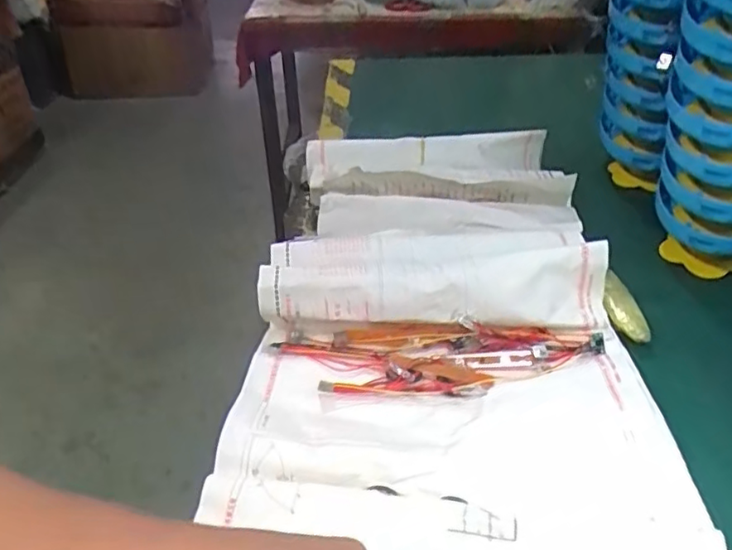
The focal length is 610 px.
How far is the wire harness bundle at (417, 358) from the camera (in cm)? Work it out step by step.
Edges: (277, 352), (605, 344)
True span ≈ 26.1 cm
Apparent span = √((605 − 277)² + (352 − 344)²) = 328 px
Depth = focal length × true span / apparent span = 610 × 26.1 / 328 = 48.5 cm
